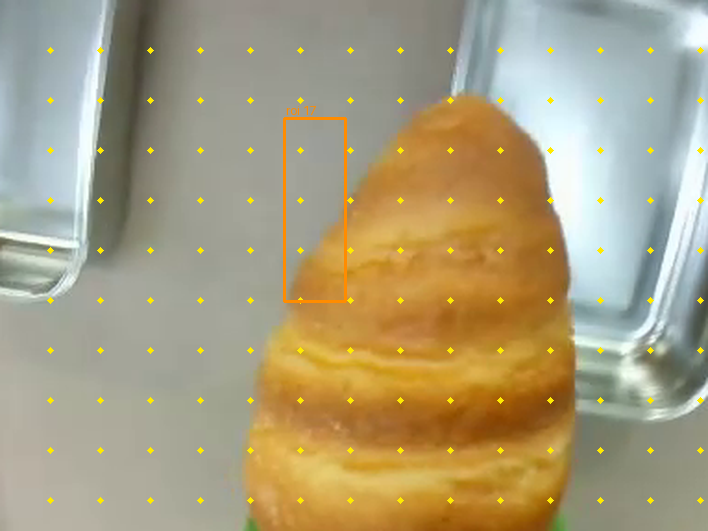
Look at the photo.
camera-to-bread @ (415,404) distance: 9.8 centimeters
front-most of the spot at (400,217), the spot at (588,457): the spot at (400,217)
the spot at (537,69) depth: 27.4 centimeters
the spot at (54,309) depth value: 33.0 centimeters
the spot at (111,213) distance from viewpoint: 29.1 centimeters
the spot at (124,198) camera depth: 30.5 centimeters
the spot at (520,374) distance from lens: 10.1 centimeters
